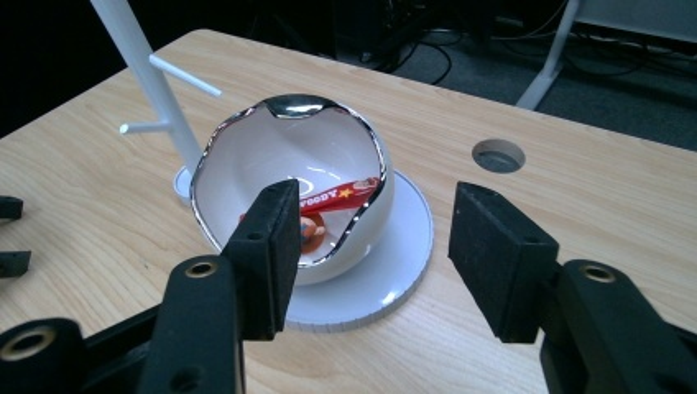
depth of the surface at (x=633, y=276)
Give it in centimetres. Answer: Approx. 26.0 centimetres
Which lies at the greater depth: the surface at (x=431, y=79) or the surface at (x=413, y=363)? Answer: The surface at (x=431, y=79)
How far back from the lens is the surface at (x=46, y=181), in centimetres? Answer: Approx. 39.0 centimetres
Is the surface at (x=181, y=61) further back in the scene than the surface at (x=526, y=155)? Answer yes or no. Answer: Yes
